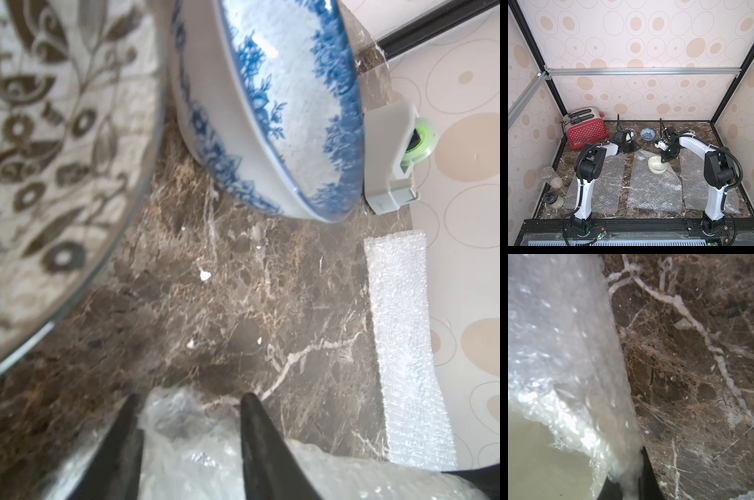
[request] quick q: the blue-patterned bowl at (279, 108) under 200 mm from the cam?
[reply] Yes
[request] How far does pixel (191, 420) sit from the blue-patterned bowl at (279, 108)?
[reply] 160 mm
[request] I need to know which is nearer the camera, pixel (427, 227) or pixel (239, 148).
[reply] Pixel (239, 148)
